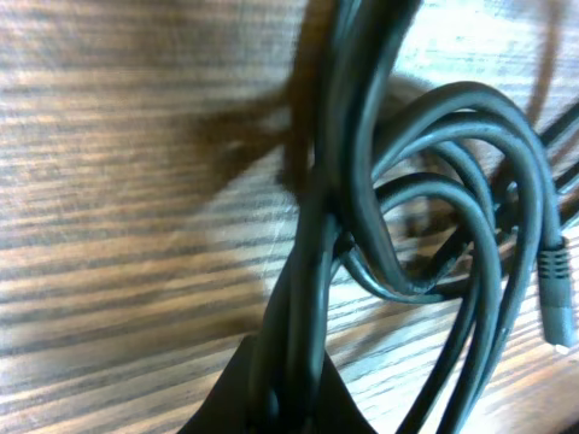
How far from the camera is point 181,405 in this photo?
10.2 centimetres

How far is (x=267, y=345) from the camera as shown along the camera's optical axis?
0.07m

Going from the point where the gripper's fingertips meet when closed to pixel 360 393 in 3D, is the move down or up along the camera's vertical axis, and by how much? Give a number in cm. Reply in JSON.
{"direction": "down", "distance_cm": 2.9}

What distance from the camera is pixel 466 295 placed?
0.425ft

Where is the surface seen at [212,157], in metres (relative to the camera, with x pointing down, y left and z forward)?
(-0.012, 0.015, 0.077)

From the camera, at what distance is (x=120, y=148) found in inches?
2.70

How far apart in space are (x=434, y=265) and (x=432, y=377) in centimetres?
4.6

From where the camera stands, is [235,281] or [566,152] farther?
[566,152]

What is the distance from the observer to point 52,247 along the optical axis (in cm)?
7.0

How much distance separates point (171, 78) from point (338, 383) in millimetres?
61

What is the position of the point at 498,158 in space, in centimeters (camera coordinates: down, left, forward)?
(-1.8, -6.3, 11.9)

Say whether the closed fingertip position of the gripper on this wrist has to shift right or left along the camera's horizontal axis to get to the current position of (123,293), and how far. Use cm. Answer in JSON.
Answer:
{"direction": "left", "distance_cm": 3.2}

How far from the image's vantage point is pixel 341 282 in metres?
0.11

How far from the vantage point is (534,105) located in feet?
0.38

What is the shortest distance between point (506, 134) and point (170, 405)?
109mm

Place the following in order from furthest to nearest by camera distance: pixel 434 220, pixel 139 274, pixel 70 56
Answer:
pixel 434 220 → pixel 139 274 → pixel 70 56

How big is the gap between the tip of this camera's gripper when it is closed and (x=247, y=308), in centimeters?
1.4

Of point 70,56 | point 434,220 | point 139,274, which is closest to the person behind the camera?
point 70,56

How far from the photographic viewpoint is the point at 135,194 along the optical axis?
7.3cm

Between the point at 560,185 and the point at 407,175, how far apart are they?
3.14 inches

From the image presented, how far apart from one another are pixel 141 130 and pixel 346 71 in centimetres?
3.8

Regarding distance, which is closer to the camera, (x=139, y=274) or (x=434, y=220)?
(x=139, y=274)

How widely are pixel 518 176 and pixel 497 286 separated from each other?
0.111ft

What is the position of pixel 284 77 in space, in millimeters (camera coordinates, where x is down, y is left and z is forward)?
(-27, 1, 77)

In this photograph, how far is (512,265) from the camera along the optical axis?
13.2 centimetres

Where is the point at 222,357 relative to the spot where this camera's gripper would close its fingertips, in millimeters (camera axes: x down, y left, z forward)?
(2, 15, 6)

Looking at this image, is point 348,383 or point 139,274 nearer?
point 139,274
